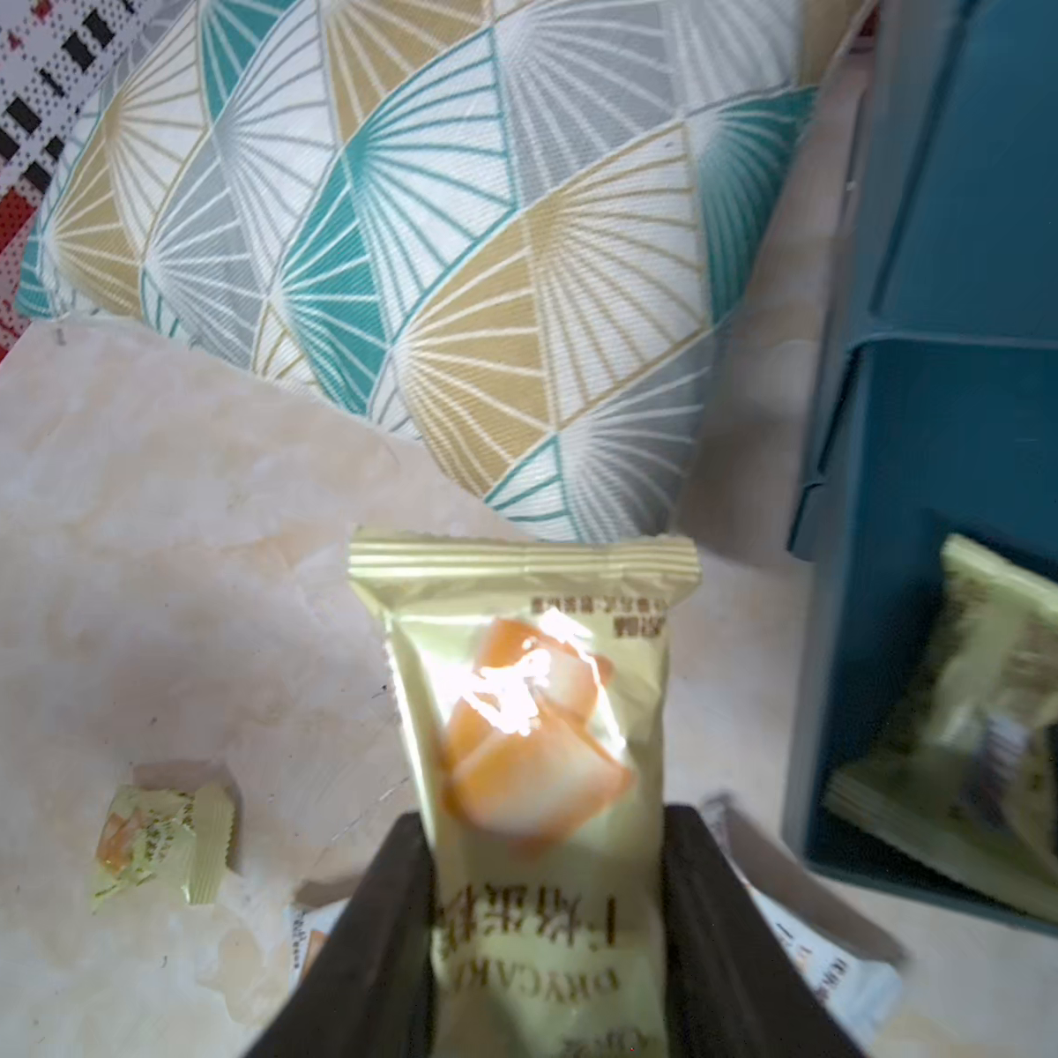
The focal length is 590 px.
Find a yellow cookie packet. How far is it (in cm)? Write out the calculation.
Location: (167, 828)
Endpoints: (97, 845), (229, 844)
Size in pixels = √((229 - 97)² + (845 - 844)²) = 132 px
Real size ≈ 6.3 cm
Depth = focal length · real size / size in pixels = 590 · 6.3 / 132 = 28.2 cm
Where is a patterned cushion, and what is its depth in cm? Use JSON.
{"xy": [438, 207], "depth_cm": 22.4}
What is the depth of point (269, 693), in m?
0.320
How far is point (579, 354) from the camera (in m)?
0.212
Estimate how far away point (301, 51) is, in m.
0.245
